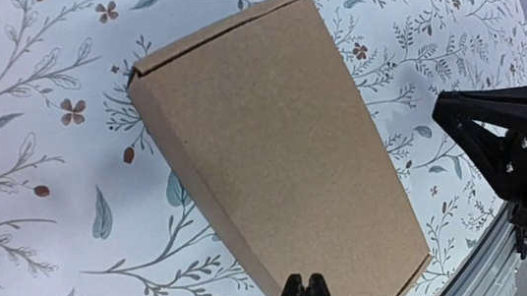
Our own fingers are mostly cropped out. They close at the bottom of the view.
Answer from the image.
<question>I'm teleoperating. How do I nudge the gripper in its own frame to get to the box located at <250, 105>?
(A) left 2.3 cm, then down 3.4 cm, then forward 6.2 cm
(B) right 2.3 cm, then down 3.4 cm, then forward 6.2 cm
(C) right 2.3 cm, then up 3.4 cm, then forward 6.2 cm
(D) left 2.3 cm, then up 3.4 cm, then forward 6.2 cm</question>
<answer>(D) left 2.3 cm, then up 3.4 cm, then forward 6.2 cm</answer>
